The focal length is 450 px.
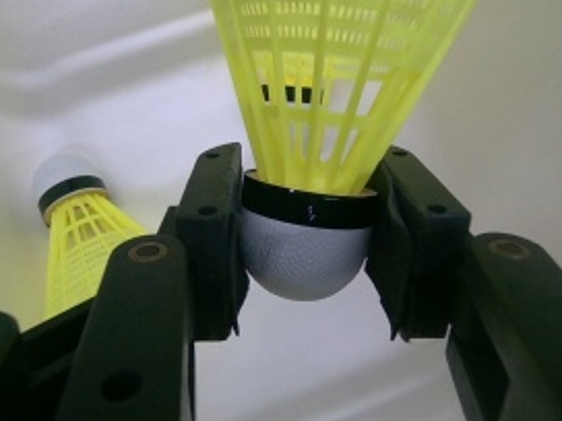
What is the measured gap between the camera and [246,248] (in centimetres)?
9.6

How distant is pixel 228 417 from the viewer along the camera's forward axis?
0.641 feet

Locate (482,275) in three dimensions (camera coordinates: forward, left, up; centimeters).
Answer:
(6.9, -3.1, -1.0)

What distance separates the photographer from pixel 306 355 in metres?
0.198

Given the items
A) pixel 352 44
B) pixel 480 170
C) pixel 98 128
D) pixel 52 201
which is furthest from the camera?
pixel 480 170

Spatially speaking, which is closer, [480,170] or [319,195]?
[319,195]

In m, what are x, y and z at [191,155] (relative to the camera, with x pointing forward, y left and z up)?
(0.194, 0.039, 0.024)

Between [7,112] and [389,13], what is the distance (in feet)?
0.572

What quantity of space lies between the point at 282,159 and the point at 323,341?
0.420 feet

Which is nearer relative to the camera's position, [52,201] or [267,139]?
[267,139]

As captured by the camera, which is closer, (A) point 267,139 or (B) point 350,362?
(A) point 267,139

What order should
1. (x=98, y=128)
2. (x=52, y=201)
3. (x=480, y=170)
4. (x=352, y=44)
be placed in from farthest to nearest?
(x=480, y=170) → (x=98, y=128) → (x=52, y=201) → (x=352, y=44)

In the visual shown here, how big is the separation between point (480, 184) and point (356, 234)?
0.476ft

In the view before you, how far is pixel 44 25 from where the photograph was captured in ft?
0.607

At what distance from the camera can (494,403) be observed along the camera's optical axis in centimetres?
6.7

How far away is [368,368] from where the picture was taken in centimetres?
20.1

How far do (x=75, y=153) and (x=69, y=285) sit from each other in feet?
0.192

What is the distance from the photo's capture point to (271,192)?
0.091 metres

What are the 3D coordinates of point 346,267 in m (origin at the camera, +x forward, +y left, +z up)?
(0.094, -0.014, -0.012)

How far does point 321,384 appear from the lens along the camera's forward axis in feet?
0.653

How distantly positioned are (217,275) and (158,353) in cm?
2.6

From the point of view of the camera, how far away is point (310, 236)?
0.090 metres

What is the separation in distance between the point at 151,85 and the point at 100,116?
26 millimetres
